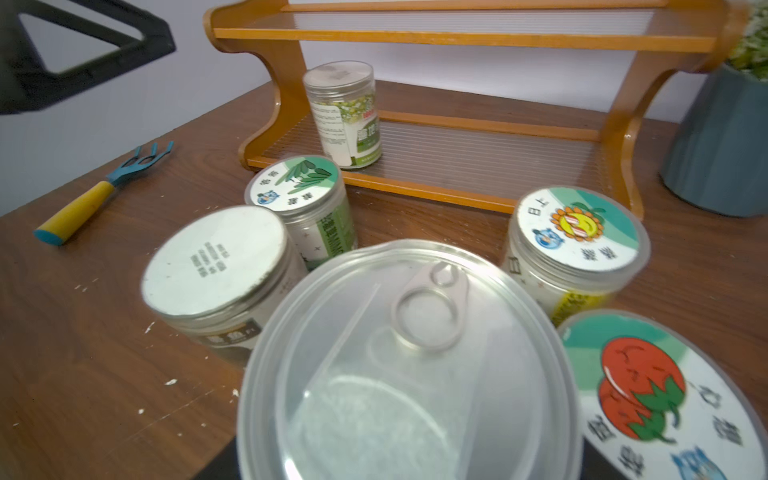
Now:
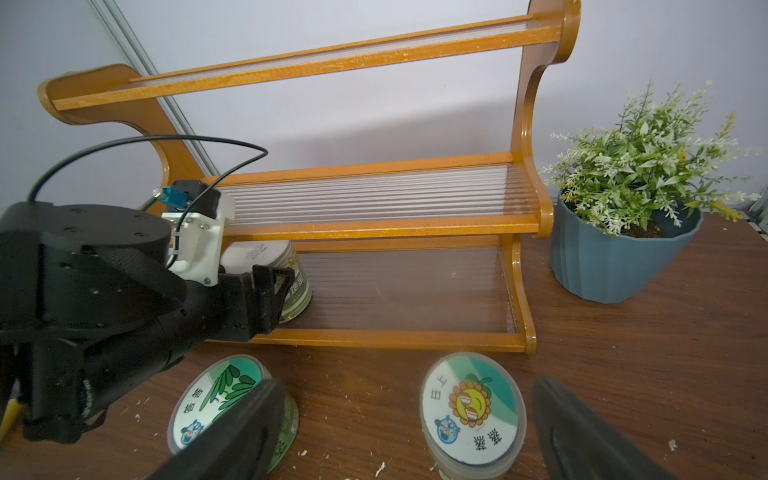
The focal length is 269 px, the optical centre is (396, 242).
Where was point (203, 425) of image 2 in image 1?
[278, 193]
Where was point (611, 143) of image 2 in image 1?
out of view
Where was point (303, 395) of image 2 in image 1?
[363, 230]
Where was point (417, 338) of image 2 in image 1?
[493, 200]
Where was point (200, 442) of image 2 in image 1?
on the gripper
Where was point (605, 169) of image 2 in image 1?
out of view
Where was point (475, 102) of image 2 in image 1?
out of view
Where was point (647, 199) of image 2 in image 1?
out of view
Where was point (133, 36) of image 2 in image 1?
out of view
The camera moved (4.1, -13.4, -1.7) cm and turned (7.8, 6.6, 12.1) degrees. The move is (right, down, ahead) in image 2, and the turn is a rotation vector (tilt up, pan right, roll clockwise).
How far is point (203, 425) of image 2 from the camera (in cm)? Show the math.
Same point in image 1: (278, 193)
Lens distortion: small, but non-square pixels can throw off triangulation
Estimated depth ~ 23.6 cm
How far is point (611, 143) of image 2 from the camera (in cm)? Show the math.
Same point in image 1: out of view, so can't triangulate
Estimated depth ~ 30.5 cm
